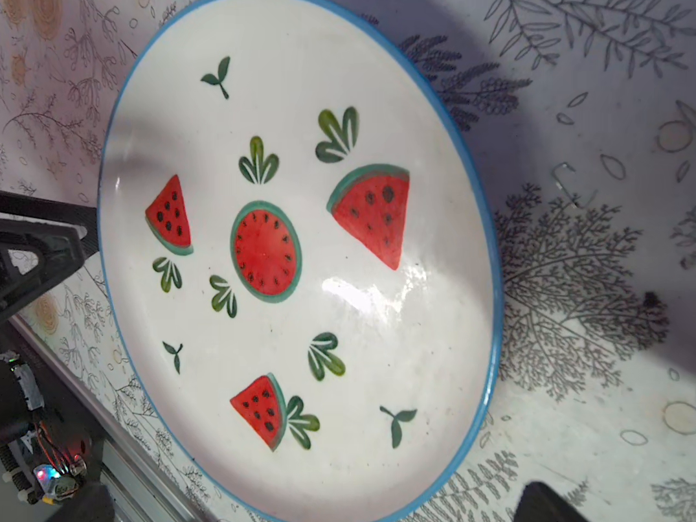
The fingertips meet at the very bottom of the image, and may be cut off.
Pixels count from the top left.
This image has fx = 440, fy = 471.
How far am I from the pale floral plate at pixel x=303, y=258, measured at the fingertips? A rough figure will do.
0.10m
